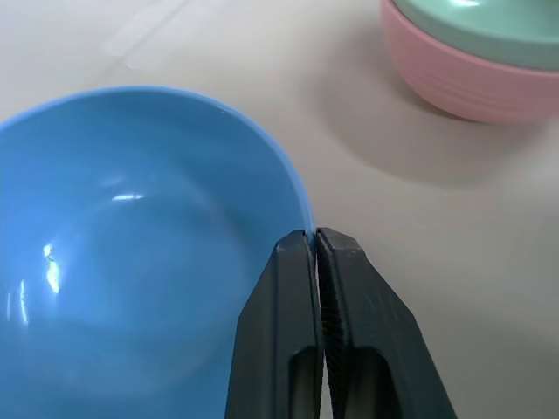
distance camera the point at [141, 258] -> The camera is separated from the point at [141, 258] by 146 mm.
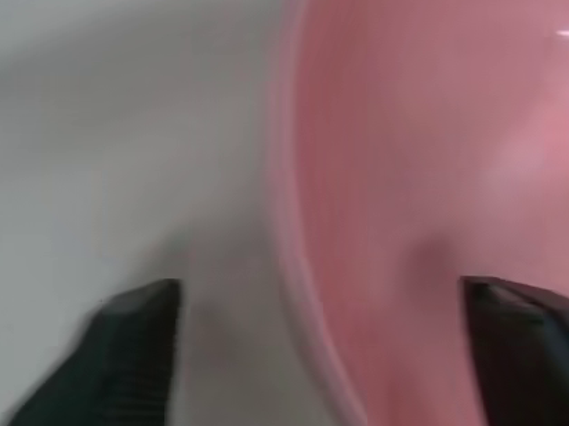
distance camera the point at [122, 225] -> The camera is separated from the point at [122, 225] by 110 mm.
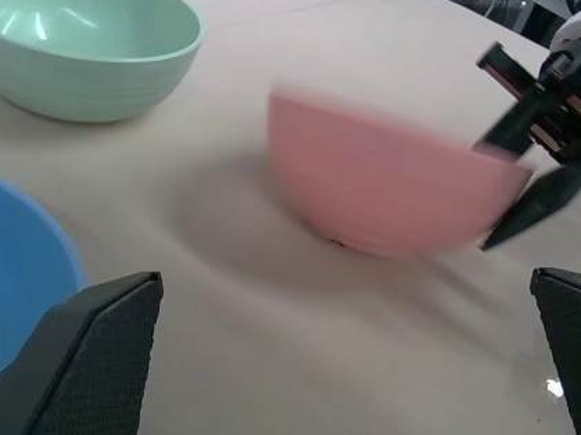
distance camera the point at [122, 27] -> The camera is separated from the point at [122, 27] by 339 mm.
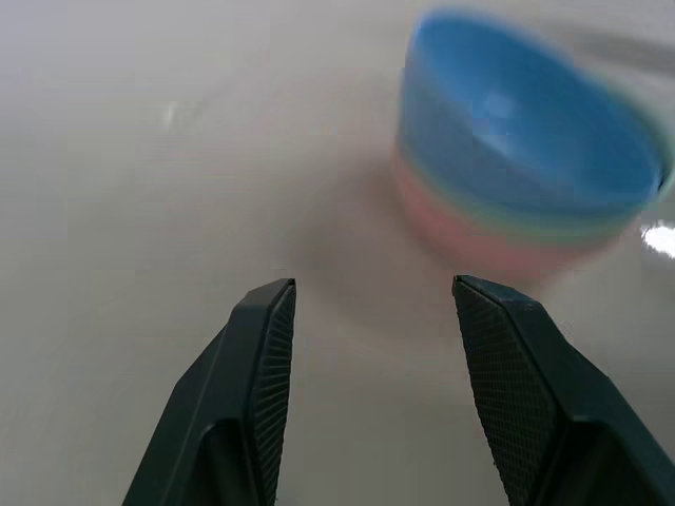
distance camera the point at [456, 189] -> The camera is separated from the point at [456, 189] by 189 mm.
